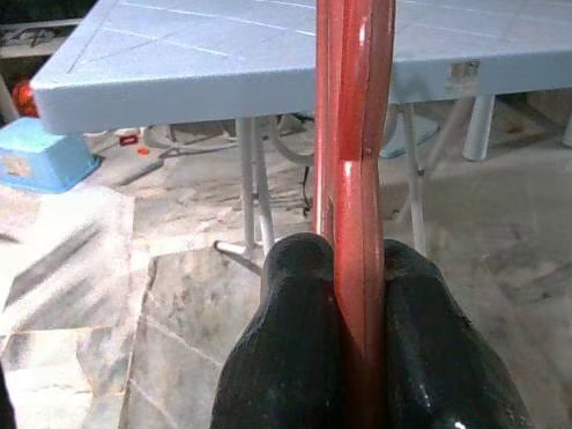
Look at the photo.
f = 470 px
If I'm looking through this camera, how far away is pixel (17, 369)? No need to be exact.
around 106 cm
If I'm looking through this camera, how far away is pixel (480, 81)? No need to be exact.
around 43 cm
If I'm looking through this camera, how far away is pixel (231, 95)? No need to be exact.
around 40 cm
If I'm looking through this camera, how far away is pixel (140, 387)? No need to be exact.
around 99 cm
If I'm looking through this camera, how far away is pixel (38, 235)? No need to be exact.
around 145 cm
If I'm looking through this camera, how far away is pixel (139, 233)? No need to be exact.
around 143 cm
